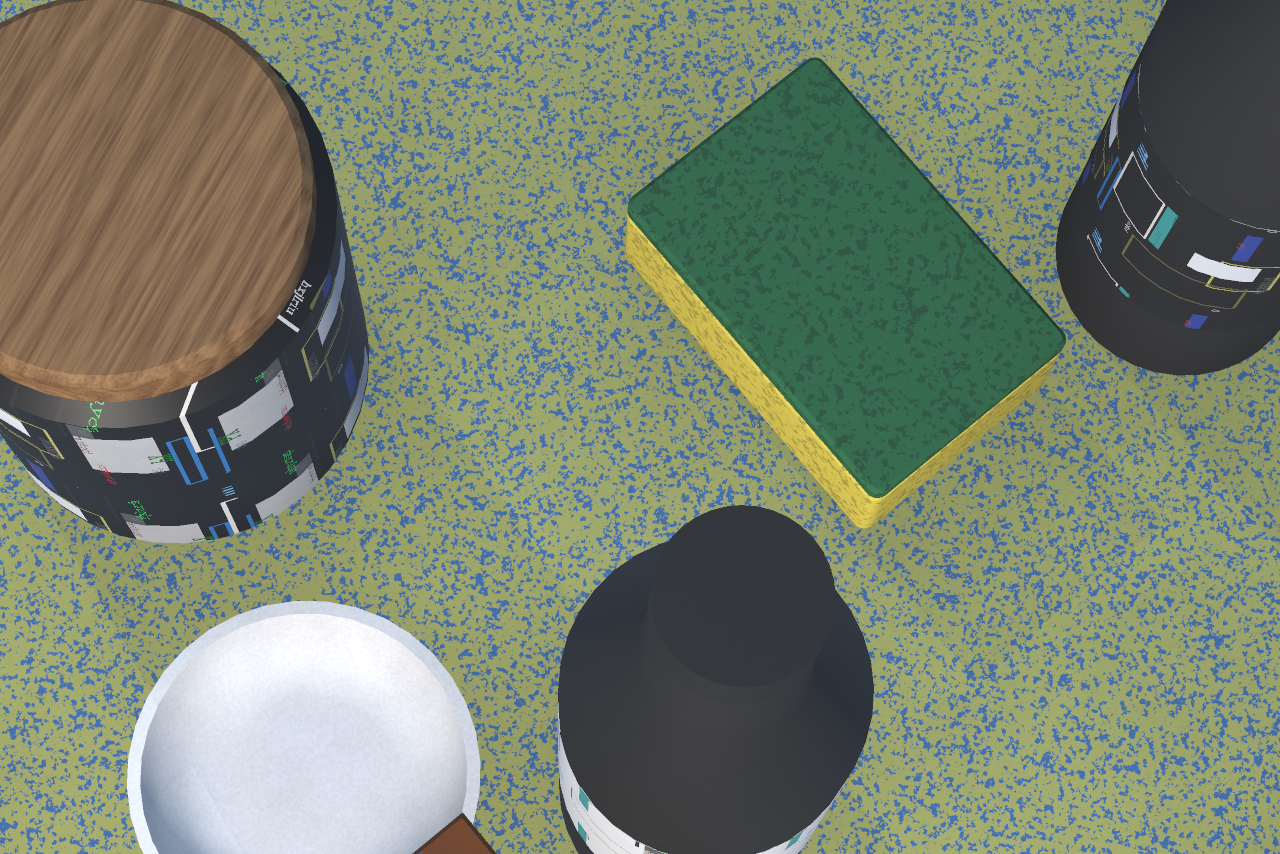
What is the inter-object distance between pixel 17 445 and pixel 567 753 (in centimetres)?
15.4

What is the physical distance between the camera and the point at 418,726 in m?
0.738

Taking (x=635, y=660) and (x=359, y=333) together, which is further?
(x=359, y=333)

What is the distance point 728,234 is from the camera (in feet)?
2.408

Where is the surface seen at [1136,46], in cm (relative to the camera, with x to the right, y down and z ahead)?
(12.2, -9.4, 78.9)

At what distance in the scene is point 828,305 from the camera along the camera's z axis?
2.396 ft

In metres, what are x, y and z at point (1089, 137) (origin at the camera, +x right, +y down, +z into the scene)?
(0.110, -0.071, 0.783)

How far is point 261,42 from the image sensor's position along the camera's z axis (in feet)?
2.573

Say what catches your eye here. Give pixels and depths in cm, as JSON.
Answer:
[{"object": "bowl", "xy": [302, 739], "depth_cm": 73.9}, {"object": "jar", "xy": [168, 273], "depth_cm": 62.7}]

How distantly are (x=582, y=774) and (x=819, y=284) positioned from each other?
16.7 centimetres

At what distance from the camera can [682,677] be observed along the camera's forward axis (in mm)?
526

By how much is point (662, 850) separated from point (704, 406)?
16.8cm

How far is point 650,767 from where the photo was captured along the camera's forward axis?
58.3 cm

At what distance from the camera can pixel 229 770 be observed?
2.418 feet

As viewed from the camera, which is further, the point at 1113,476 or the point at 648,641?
the point at 1113,476

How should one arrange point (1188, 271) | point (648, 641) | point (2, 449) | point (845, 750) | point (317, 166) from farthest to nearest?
point (2, 449)
point (1188, 271)
point (317, 166)
point (845, 750)
point (648, 641)

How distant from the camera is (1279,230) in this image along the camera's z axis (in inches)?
25.88

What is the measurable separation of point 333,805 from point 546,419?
104 millimetres
